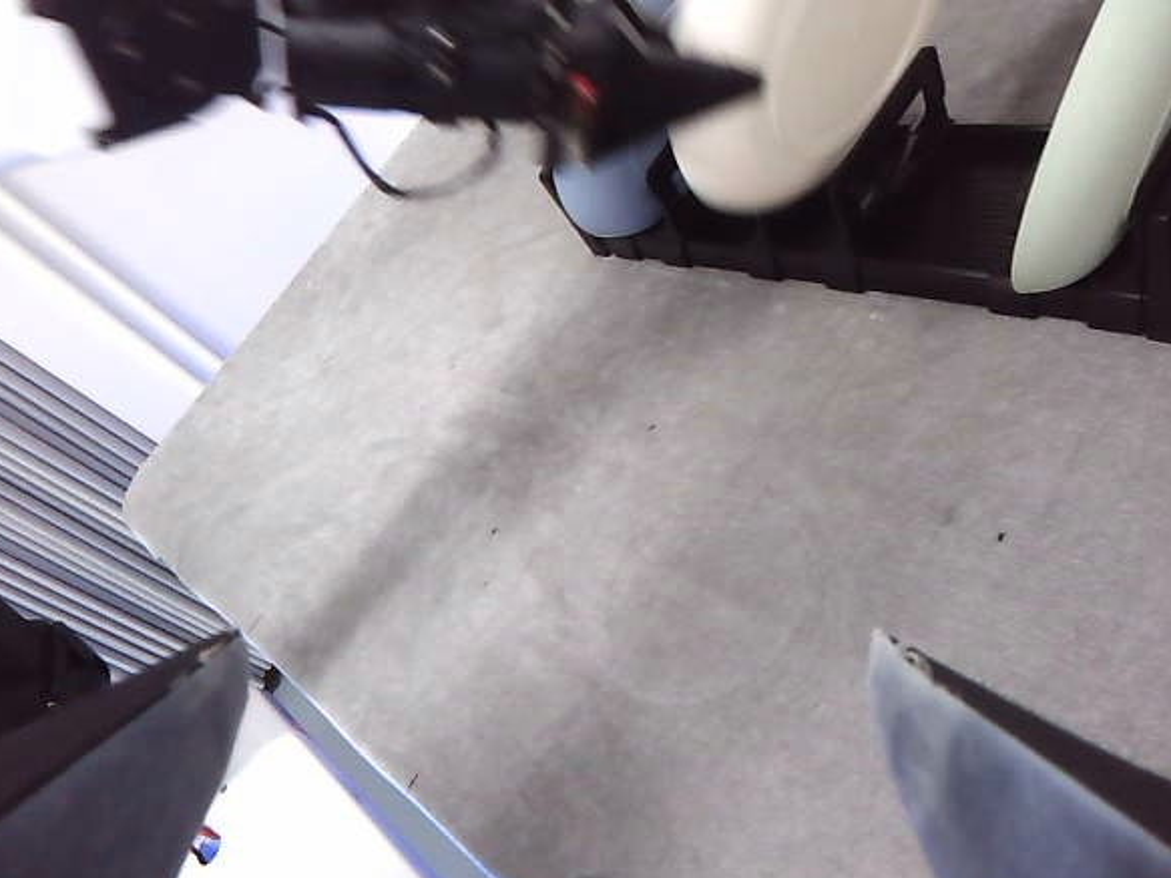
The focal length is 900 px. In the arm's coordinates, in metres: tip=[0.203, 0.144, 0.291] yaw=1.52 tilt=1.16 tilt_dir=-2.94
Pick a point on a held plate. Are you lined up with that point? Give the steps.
Held plate: at (808, 83)
Spot straight below the gripper: below the picture
Error right in the picture ≈ 0.053 m
Error up in the picture ≈ 0.325 m
Picture right, in the arm's axes = (cos(yaw), sin(yaw)) = (cos(1.52), sin(1.52)) = (0.051, 0.999)
Picture up, in the arm's axes = (-sin(yaw), cos(yaw)) = (-0.999, 0.051)
Move = error right · picture right + error up · picture up = 0.053 · (0.051, 0.999) + 0.325 · (-0.999, 0.051) = (-0.322, 0.070) m
Goal = tip + move = (0.203, 0.144) + (-0.322, 0.070) = (-0.119, 0.214) m
Distance to move = √((-0.322)² + 0.070²) = 0.330 m
Lined up (within 0.02 m)? 0.330 ≥ 0.02, so no
